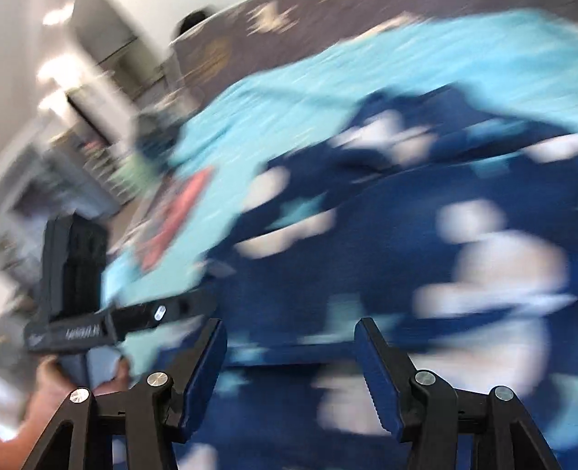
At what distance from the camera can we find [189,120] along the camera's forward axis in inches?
46.43

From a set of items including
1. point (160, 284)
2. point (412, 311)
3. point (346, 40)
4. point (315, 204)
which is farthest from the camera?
point (346, 40)

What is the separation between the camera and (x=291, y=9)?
2.672 ft

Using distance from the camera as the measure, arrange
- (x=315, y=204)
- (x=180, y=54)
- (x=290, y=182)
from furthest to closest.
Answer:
(x=180, y=54) > (x=290, y=182) > (x=315, y=204)

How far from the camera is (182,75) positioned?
1.225 meters

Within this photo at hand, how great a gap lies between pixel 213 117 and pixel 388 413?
115.2cm

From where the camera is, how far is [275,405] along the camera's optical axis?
0.150 m

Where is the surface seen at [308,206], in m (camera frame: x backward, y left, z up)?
(-0.269, -0.019, 0.027)

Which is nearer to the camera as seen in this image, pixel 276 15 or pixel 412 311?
pixel 412 311

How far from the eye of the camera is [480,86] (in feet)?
1.282

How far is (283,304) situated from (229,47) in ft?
4.026

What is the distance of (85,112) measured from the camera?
8.358 ft

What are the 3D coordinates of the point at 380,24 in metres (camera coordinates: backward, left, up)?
(-0.576, -0.242, 0.574)

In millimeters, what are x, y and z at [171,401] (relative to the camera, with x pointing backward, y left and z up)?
(-66, 34, -47)

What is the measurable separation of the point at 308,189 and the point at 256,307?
13.7cm

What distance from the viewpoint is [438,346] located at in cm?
12.5

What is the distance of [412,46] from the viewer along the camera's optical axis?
487mm

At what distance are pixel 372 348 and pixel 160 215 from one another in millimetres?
789

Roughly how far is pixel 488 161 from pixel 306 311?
188 mm

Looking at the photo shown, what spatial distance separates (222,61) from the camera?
1061 mm

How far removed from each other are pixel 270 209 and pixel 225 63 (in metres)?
1.079

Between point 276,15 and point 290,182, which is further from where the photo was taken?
point 276,15

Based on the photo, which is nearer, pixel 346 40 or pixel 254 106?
pixel 346 40
